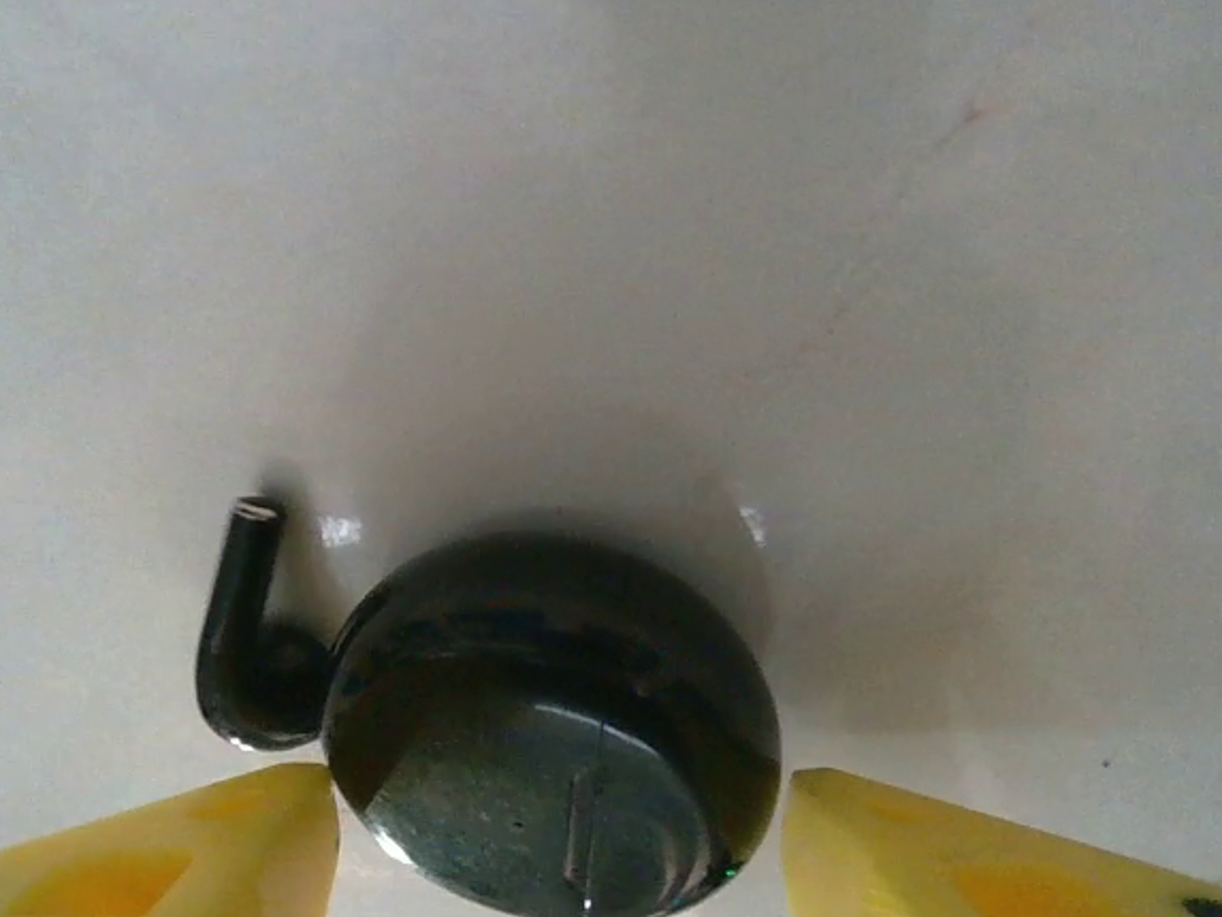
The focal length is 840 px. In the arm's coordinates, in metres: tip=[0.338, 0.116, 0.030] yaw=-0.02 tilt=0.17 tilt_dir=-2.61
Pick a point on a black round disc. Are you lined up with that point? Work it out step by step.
Black round disc: at (553, 730)
Spot straight below the gripper: (559, 805)
Offset right in the image ≈ 0.001 m
Offset up in the image ≈ 0.019 m
Image right, in the arm's axes = (cos(yaw), sin(yaw)) = (cos(-0.02), sin(-0.02)) = (1.000, -0.020)
Image up, in the arm's axes = (-sin(yaw), cos(yaw)) = (0.020, 1.000)
Move = offset right × image right + offset up × image up = 0.001 × (1.000, -0.020) + 0.019 × (0.020, 1.000) = (0.001, 0.019) m
New position = tip + move = (0.338, 0.116) + (0.001, 0.019) = (0.339, 0.135) m
Length of the move = √(0.001² + 0.019²) = 0.019 m
Lined up (within 0.02 m)? 0.019 < 0.02, so yes
